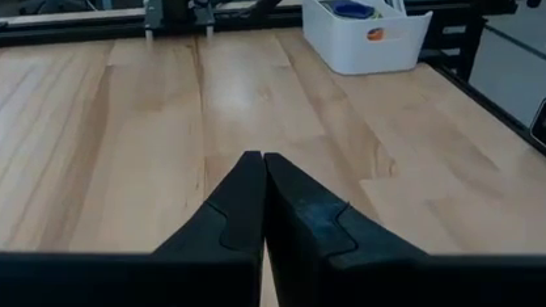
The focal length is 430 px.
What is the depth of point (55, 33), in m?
0.74
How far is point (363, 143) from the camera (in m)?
0.45
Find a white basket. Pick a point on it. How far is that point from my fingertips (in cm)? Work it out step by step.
Where the fingertips would meet: pixel (271, 177), depth ≈ 11.0 cm
White basket: pixel (355, 51), depth ≈ 57.0 cm
Ahead = object depth - fingertip depth = 57.0 - 11.0 = 46.0 cm
Right of the fingertips ≈ 15.6 cm
Down from the fingertips ≈ -8.8 cm
Total distance = √(ahead² + right² + down²) = √(46.0² + 15.6² + (-8.8)²) = 49.4 cm
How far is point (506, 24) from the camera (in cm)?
320.7
